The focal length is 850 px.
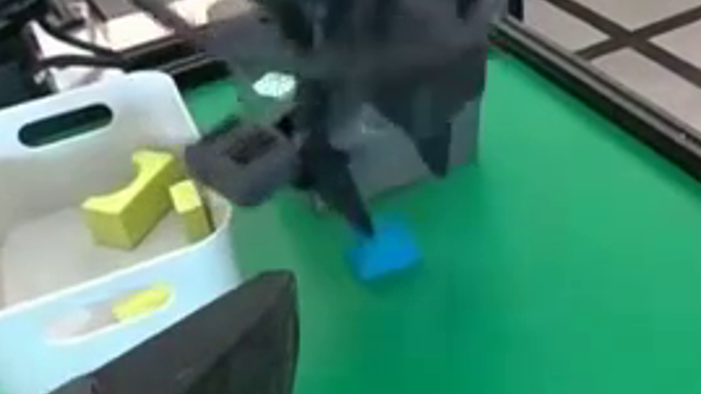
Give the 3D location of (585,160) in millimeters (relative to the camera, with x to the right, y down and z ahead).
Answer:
(156, -24, 544)

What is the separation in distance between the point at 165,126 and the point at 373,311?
0.19 metres

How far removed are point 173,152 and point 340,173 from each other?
164mm

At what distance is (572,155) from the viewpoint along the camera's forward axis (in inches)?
21.72

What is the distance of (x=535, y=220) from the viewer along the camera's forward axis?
0.50 m

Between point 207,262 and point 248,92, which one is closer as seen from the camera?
point 207,262

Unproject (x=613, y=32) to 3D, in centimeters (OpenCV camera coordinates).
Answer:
(77.9, -48.5, 239.1)

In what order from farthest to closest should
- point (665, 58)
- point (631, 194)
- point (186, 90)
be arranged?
1. point (665, 58)
2. point (186, 90)
3. point (631, 194)

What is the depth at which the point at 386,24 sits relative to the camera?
36.4cm

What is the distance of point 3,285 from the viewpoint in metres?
0.53

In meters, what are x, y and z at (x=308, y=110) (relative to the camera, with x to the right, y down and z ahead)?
(-0.018, -0.041, 0.404)

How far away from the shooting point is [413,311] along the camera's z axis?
461 mm

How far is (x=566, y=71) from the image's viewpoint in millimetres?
612

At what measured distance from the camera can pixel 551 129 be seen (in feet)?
1.91

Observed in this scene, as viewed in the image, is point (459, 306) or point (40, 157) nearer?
point (459, 306)

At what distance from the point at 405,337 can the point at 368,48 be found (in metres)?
0.16

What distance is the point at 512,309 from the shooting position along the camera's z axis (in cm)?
45.0

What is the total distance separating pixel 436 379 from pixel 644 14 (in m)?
2.30

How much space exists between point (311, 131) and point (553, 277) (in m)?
0.16

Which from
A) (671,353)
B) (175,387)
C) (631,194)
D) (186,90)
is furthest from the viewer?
(186,90)

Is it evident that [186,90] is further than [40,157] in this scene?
Yes

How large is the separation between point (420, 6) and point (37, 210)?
0.33 metres

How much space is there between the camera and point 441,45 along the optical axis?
0.36 m
